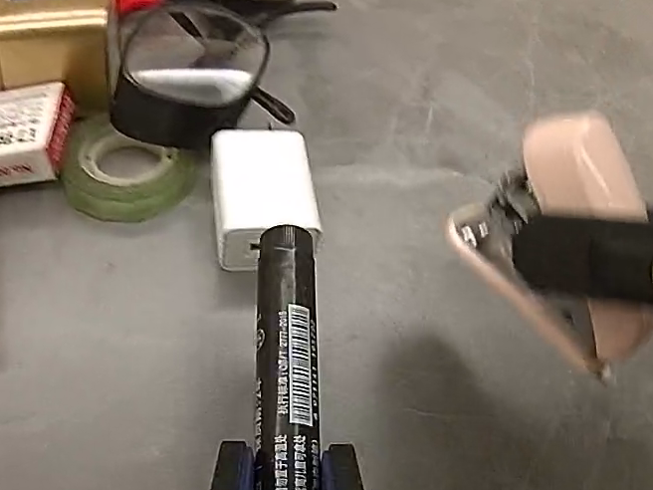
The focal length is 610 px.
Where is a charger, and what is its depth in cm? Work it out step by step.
Location: (260, 169)
Edges: (214, 201), (315, 194)
Apparent size = √((315 - 214)² + (201 - 194)²) = 101 px
Physical size ≈ 3.1 cm
Distance = focal length × physical size / apparent size = 610 × 3.1 / 101 = 18.7 cm
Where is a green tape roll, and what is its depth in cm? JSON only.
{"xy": [99, 192], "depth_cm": 19.0}
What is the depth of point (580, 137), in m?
0.125
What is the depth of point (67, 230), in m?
0.189
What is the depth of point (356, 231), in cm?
20.6
